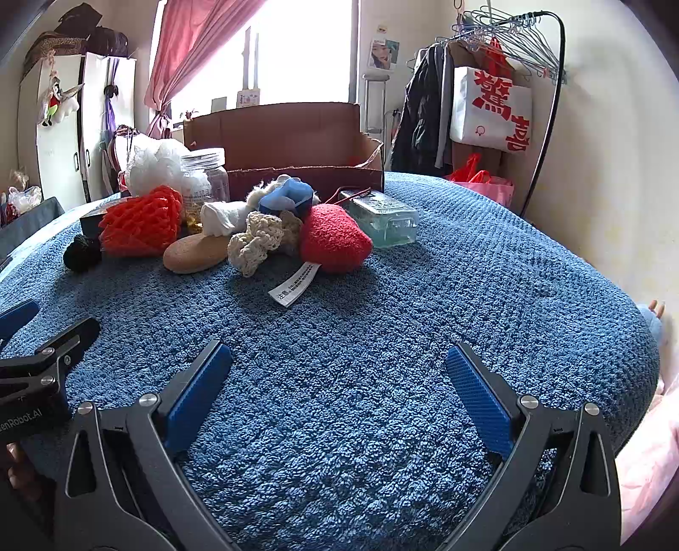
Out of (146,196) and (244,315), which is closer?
(244,315)

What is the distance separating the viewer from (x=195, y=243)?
17.6 cm

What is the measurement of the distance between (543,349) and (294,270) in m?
0.158

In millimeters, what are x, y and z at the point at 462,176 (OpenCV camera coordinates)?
(472, -356, 866)

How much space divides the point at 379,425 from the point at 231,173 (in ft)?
0.900

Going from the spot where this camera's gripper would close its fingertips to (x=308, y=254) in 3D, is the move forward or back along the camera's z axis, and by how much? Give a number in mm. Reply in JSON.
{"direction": "forward", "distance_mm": 32}

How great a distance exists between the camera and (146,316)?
120mm

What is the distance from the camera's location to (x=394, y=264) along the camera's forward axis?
0.179 metres

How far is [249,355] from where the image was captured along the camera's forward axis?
10.6 cm

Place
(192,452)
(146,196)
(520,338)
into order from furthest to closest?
(146,196) > (520,338) > (192,452)

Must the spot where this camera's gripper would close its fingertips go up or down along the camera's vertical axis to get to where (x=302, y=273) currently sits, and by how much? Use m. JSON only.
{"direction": "up", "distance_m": 0.035}

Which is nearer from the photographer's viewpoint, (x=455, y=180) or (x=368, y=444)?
(x=368, y=444)

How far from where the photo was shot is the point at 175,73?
1.322m

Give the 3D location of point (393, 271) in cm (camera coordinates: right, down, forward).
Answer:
(3.7, 0.0, 17.1)

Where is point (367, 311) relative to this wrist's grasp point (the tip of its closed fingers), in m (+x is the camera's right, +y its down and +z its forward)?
(0.014, -0.015, 0.006)

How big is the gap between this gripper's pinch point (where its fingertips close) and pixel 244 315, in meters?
0.051

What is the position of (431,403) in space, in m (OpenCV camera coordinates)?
(0.036, 0.051, 0.086)

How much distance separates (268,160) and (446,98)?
0.823 m

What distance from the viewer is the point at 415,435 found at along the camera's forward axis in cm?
7.5

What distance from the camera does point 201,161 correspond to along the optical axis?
177 mm

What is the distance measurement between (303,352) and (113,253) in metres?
0.184

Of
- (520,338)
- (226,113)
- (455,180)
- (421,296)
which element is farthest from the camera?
(455,180)

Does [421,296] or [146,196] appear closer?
[421,296]

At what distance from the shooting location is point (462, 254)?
0.633ft

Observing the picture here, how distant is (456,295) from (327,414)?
0.105 meters

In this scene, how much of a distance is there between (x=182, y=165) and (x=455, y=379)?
237 millimetres

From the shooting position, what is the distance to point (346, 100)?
1.684 m
